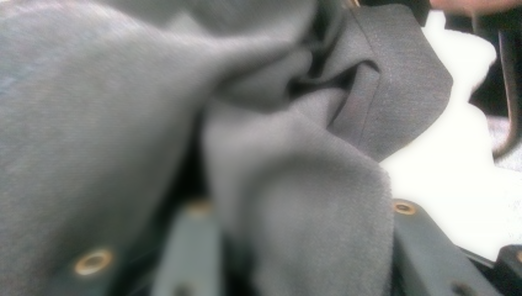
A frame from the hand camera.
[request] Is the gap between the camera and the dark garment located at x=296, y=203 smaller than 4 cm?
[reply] no
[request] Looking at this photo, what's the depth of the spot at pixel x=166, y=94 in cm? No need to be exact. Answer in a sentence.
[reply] The camera is separated from the spot at pixel x=166, y=94 by 7 cm.
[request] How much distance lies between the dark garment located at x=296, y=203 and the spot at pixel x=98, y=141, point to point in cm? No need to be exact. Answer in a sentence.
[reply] The distance separating the dark garment located at x=296, y=203 and the spot at pixel x=98, y=141 is roughly 5 cm.
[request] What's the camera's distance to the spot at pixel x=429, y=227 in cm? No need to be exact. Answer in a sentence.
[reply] The range from the camera to the spot at pixel x=429, y=227 is 7 cm.
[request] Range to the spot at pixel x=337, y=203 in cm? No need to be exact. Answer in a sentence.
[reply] The camera is separated from the spot at pixel x=337, y=203 by 6 cm.
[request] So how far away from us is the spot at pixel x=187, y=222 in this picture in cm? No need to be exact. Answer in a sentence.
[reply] The depth of the spot at pixel x=187, y=222 is 7 cm.
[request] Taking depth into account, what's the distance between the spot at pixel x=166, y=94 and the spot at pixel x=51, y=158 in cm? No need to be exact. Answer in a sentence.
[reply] As the crow flies, the spot at pixel x=166, y=94 to the spot at pixel x=51, y=158 is 3 cm.
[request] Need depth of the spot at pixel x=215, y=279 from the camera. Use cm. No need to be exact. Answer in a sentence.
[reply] The camera depth at the spot at pixel x=215, y=279 is 5 cm.
